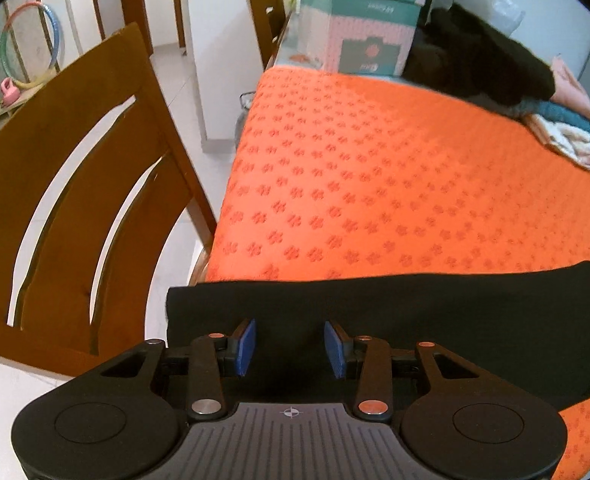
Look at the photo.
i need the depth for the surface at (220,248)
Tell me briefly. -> Roughly 8.2 inches.
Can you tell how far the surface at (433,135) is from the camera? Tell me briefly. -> It's roughly 12.6 inches from the lens.
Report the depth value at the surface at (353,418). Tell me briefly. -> 2.2 inches from the camera.
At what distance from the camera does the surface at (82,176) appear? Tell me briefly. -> It's 10.4 inches away.
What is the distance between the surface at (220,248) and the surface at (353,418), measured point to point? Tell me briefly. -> 6.8 inches or so.
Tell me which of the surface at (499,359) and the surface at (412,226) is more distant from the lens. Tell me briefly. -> the surface at (412,226)
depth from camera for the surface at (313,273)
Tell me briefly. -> Its depth is about 7.9 inches.
